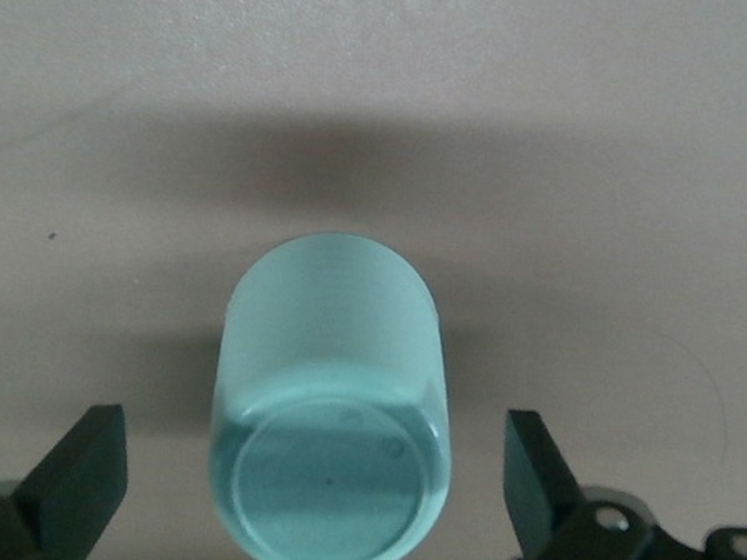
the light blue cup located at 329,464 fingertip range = 1.0 inches.
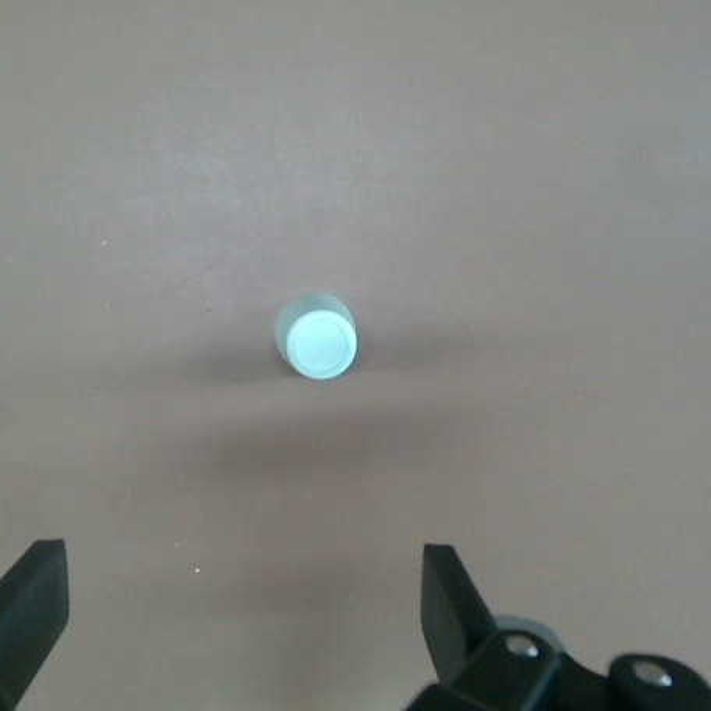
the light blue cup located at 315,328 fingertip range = 12.1 inches.
